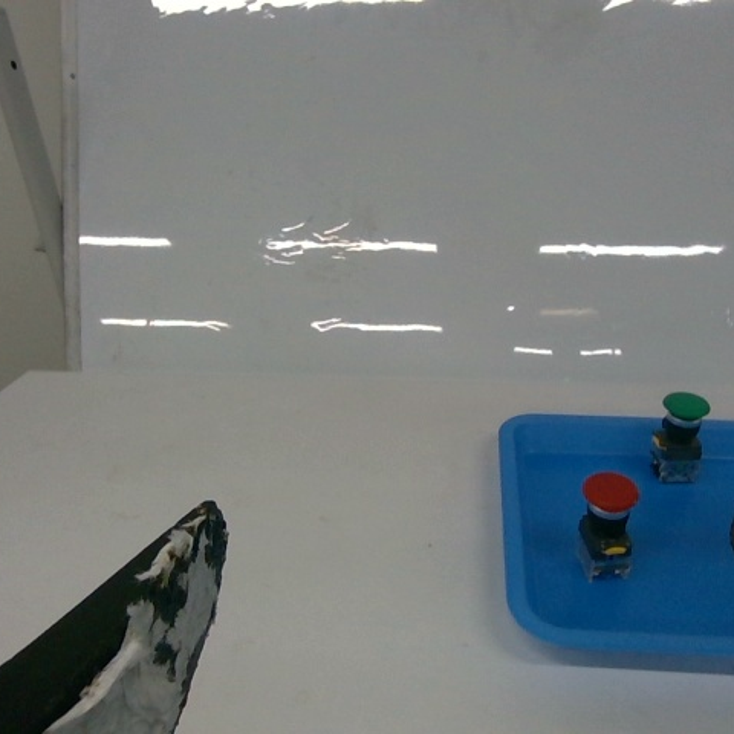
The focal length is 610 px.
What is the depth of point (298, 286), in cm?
74.3
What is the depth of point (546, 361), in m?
0.736
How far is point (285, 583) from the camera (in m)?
0.462
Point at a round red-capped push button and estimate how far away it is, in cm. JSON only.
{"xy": [609, 490], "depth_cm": 42.8}
